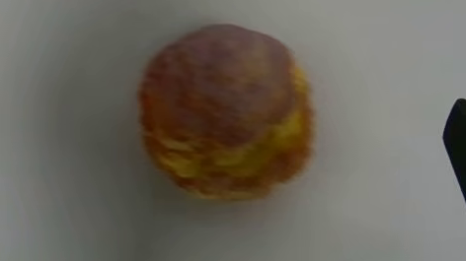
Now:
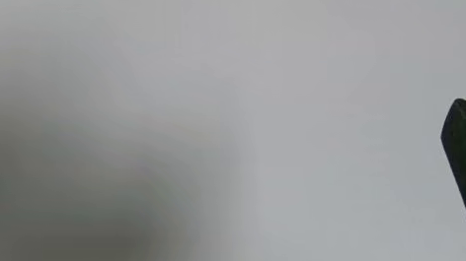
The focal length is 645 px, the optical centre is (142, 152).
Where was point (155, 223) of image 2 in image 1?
[362, 235]
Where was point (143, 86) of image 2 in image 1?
[396, 79]
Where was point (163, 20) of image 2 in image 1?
[443, 10]
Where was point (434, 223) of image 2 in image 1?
out of view
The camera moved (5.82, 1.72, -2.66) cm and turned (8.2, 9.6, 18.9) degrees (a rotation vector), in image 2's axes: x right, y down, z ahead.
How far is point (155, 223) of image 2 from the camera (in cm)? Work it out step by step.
Same point in image 1: (362, 235)
Lens distortion: small
Corrected for the turn = (362, 235) rotated by (-8.2, -9.6, -18.9) degrees = (281, 266)
Disparity in x = 281 - 155 = 126 px
Pixels from centre = 281 - 142 = 139 px
Depth = (focal length * move right - pixels from centre * move ahead) / disparity = (645 * 5.82 - 139 * (-2.66)) / 126 = (3753.9 - (-369.74)) / 126 = 4123.64 / 126 = 32.7 cm
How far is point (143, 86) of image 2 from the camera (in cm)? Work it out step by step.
Same point in image 1: (396, 79)
Lens distortion: small
Corrected for the turn = (396, 79) rotated by (-8.2, -9.6, -18.9) degrees = (257, 115)
Disparity in x = 257 - 143 = 114 px
Pixels from centre = 257 - 142 = 115 px
Depth = (focal length * move right - pixels from centre * move ahead) / disparity = (645 * 5.82 - 115 * (-2.66)) / 114 = (3753.9 - (-305.9)) / 114 = 4059.8 / 114 = 35.6 cm
